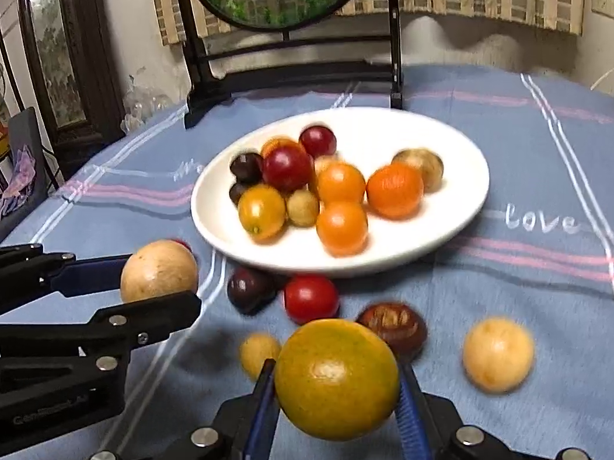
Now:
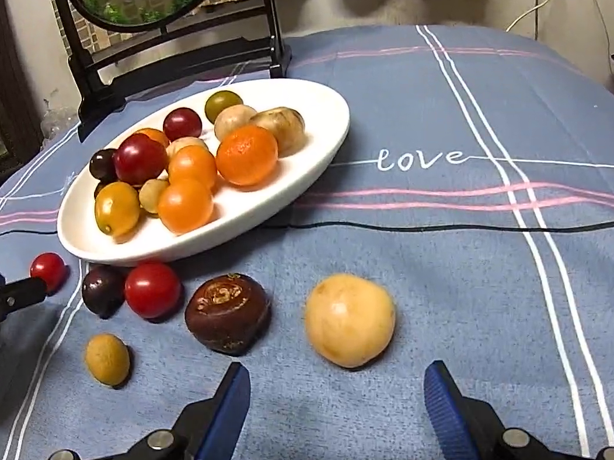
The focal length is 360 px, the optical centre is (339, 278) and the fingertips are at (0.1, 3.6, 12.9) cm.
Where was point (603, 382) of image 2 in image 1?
out of view
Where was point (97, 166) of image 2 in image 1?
[239, 166]
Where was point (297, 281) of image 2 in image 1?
[447, 315]
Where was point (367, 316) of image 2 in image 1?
[521, 354]
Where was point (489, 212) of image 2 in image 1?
[595, 279]
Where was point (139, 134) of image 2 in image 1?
[287, 144]
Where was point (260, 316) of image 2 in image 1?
[423, 343]
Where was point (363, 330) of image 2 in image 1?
[516, 365]
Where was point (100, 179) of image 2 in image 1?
[239, 178]
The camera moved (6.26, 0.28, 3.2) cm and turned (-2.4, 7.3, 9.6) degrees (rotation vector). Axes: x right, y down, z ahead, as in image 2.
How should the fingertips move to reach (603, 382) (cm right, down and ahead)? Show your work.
Match in image 1: out of view, so can't triangulate
Depth by eye ≈ 12.6 cm
Right of the camera ≈ 12.0 cm
Down from the camera ≈ 4.8 cm
From the fingertips = (right, down, depth) − fingertips = (12.0, 4.8, 12.6) − (0.1, 3.6, 12.9) = (11.9, 1.2, -0.3) cm
Between the fingers? no
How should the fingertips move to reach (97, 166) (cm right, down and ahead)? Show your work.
Match in image 1: (239, 166)
Lens distortion: too large to triangulate
Depth by eye ≈ 23.2 cm
Right of the camera ≈ -19.5 cm
Down from the camera ≈ -9.0 cm
From the fingertips = (right, down, depth) − fingertips = (-19.5, -9.0, 23.2) − (0.1, 3.6, 12.9) = (-19.6, -12.6, 10.3) cm
Between the fingers? no
